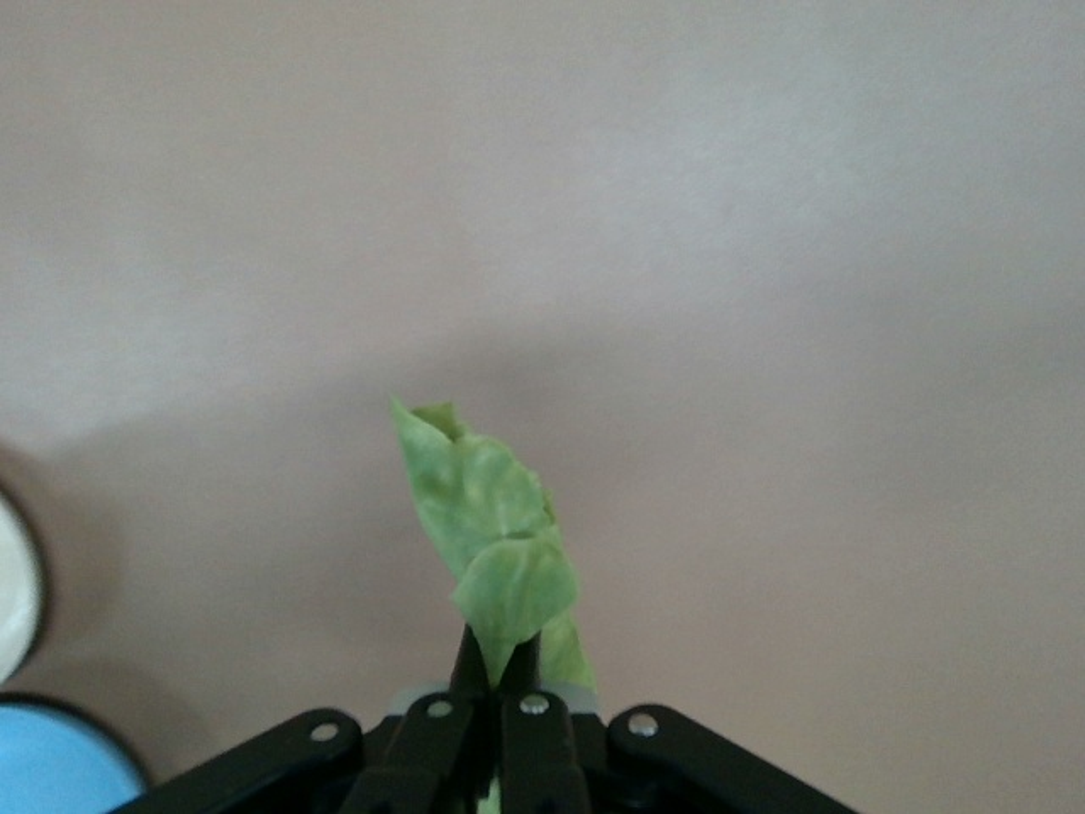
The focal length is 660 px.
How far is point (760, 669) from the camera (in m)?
0.444
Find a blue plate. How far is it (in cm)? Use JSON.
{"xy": [53, 767], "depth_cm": 48.4}
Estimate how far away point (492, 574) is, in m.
0.139
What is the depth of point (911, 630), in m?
0.437
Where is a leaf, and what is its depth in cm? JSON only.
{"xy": [484, 509], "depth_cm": 14.8}
